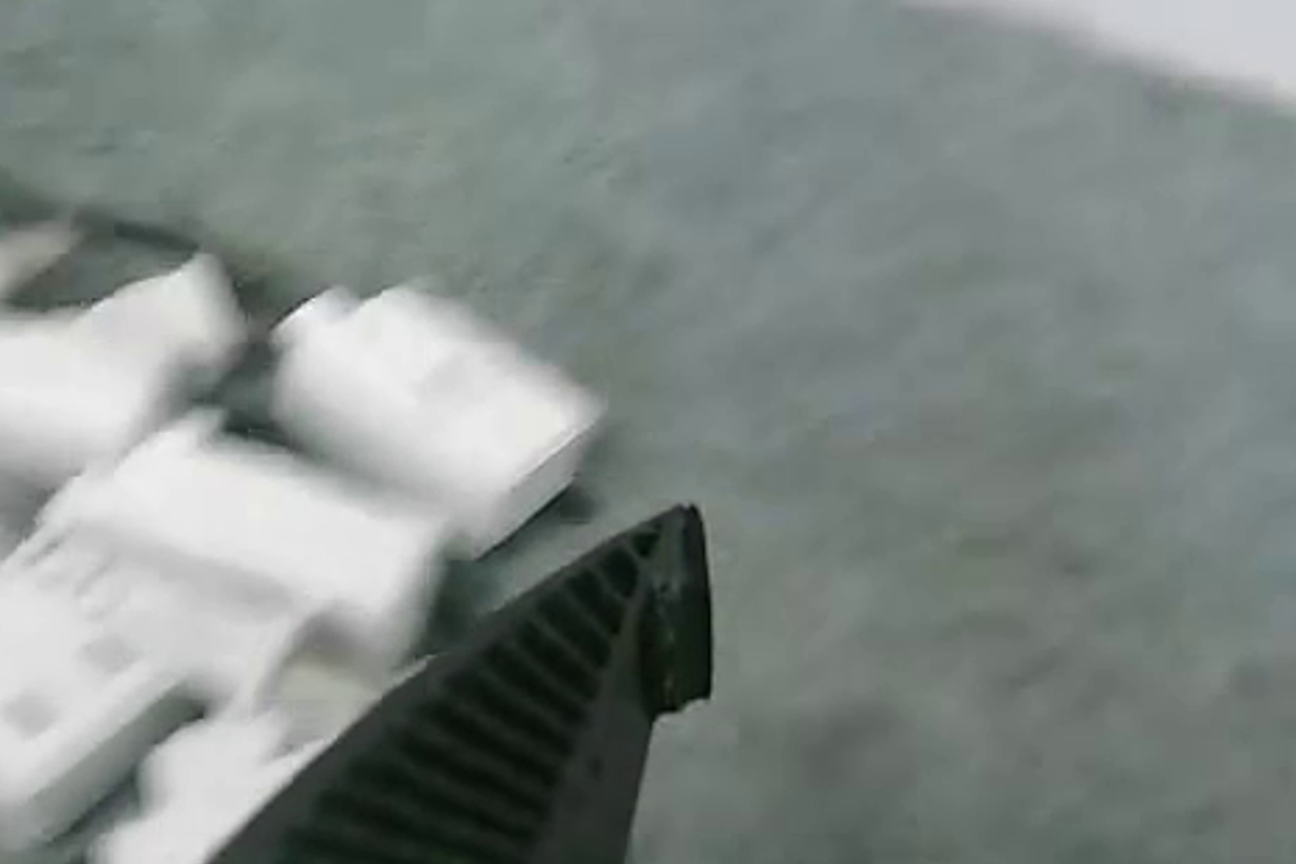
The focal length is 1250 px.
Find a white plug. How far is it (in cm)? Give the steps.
Pixel: (397, 383)
Endpoints: (290, 315), (558, 491)
Apparent size = √((558 - 290)² + (491 - 315)²) = 321 px
True size ≈ 5.5 cm
Distance from the camera = focal length · true size / apparent size = 1250 · 5.5 / 321 = 21.4 cm
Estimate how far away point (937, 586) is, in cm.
24.1
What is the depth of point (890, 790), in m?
0.21
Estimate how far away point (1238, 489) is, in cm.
28.4
